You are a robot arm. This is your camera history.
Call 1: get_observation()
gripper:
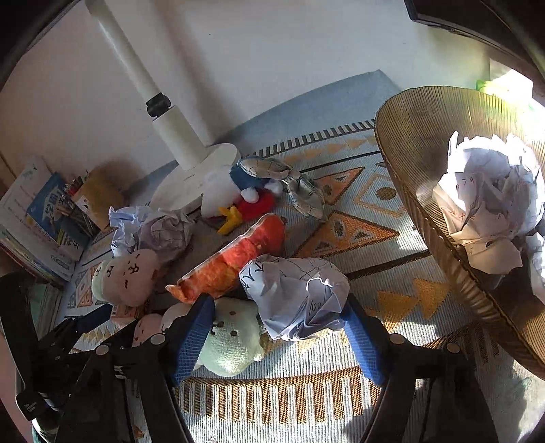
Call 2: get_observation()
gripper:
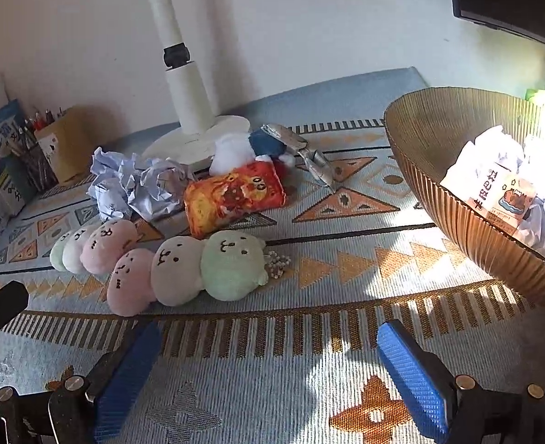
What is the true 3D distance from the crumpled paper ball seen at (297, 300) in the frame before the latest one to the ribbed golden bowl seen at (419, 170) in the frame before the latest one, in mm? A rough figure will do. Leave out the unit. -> 136
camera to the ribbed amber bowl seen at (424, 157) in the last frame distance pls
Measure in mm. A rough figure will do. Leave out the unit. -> 215
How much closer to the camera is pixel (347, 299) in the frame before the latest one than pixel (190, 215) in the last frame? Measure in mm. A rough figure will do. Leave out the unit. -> 127
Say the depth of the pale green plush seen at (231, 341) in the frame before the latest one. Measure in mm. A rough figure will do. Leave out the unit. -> 104
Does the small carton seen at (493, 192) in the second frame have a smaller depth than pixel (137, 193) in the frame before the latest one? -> Yes.
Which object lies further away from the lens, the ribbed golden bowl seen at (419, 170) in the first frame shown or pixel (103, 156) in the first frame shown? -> pixel (103, 156) in the first frame shown
